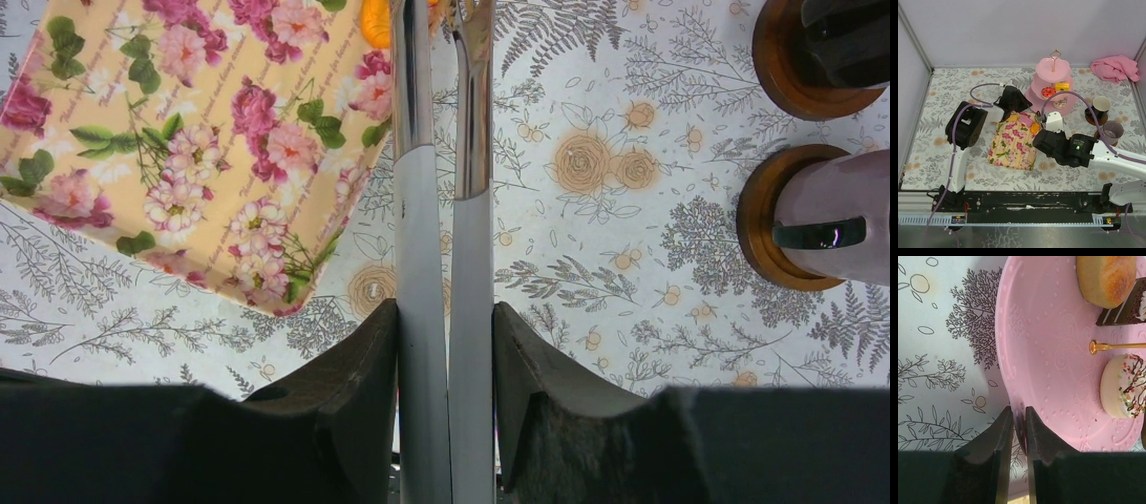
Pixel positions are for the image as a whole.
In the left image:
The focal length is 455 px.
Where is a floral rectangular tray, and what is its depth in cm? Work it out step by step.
Position in the image: (210, 138)
Endpoints: (34, 34), (369, 179)
Span in the image = sqrt((369 - 34)^2 + (179 - 34)^2) = 365 px
Physical span ≈ 21.6 cm
Distance = focal length * physical span / span in the image = 455 * 21.6 / 365 = 26.9 cm
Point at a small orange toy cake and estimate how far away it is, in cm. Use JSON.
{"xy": [376, 21], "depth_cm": 29.1}
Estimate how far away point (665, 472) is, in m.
0.04
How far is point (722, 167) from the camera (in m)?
0.34
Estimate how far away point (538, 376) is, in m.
0.08
